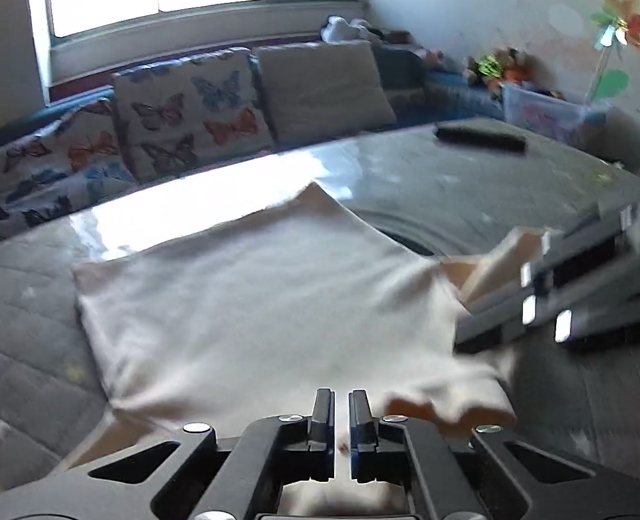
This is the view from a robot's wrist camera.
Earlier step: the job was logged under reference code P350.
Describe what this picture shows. A pale beige-pink cloth lies on a grey quilted surface in front of a black gripper, with another dark gripper at the right and a cushioned seat under a window behind.
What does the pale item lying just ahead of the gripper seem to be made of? Soft fabric
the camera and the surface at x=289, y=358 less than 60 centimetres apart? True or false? True
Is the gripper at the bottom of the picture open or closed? Almost fully closed
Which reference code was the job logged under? The job was logged under reference code P350.
